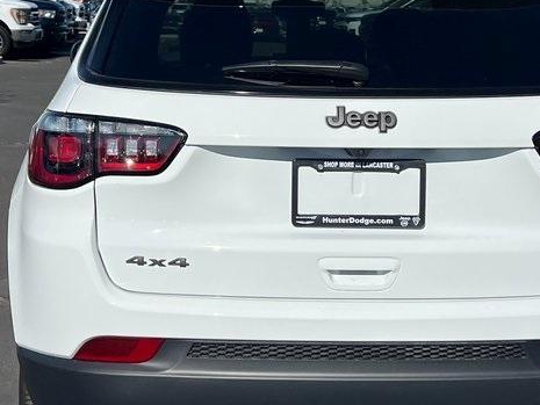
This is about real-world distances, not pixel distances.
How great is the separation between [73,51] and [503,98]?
1.61 metres

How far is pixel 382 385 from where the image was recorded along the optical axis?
122 inches

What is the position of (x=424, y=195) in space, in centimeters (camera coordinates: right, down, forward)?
(41, -2, 313)

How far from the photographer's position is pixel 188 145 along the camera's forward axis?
3116 millimetres

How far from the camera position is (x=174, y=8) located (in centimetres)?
340

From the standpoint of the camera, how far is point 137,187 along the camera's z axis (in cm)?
314

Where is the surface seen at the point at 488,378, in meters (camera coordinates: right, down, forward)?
(0.58, 0.47, 3.12)

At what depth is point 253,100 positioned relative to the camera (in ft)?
10.2

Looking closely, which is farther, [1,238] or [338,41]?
[1,238]

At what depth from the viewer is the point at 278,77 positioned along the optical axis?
3189 millimetres

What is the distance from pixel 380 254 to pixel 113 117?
0.79m

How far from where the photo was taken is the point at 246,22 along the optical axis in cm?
335

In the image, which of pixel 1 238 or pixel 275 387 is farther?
pixel 1 238

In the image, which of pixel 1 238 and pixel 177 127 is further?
pixel 1 238

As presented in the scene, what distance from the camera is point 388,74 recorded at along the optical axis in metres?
3.23

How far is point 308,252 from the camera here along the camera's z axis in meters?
3.12

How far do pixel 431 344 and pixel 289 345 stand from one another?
1.22ft

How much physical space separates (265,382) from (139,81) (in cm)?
87

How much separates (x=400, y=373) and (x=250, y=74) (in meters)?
0.89

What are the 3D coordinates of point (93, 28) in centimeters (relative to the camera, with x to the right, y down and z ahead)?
(-53, -53, 363)

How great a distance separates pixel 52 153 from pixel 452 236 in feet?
3.59
